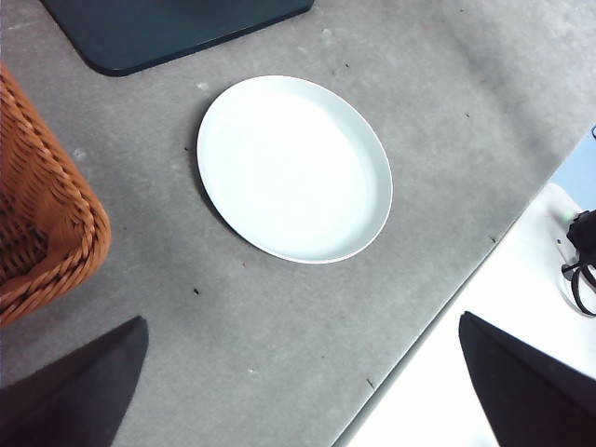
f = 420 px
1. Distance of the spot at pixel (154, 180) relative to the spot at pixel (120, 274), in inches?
Around 3.2 in.
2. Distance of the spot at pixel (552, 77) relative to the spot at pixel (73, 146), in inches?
Around 25.7 in.
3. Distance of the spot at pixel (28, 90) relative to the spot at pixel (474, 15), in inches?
Around 22.8 in.
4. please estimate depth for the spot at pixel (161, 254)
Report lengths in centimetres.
The depth is 32.1 cm.
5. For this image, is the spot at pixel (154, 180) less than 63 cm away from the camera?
Yes.
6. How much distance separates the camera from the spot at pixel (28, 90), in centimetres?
Close to 32.6 cm.
